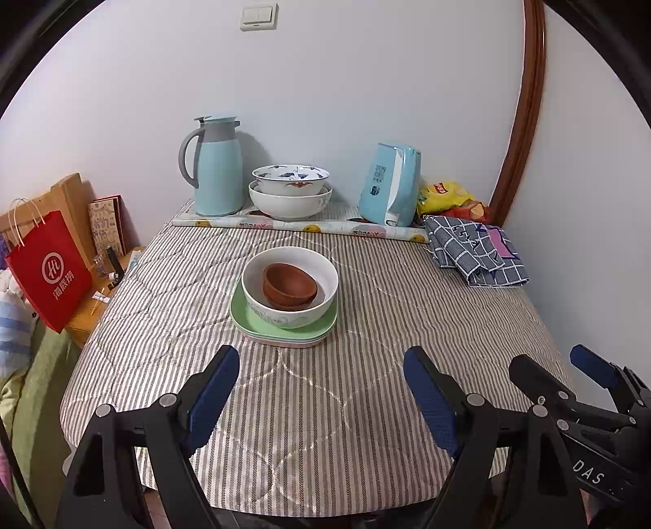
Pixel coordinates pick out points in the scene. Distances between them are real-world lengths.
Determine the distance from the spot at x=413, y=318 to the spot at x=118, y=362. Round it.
46 centimetres
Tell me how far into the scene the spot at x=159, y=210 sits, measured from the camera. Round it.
66 centimetres
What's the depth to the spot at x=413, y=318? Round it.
38 centimetres
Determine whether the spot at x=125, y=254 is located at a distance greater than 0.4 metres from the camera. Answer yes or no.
Yes
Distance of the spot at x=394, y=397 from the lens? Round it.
28 centimetres
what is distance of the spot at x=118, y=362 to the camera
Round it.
25 centimetres
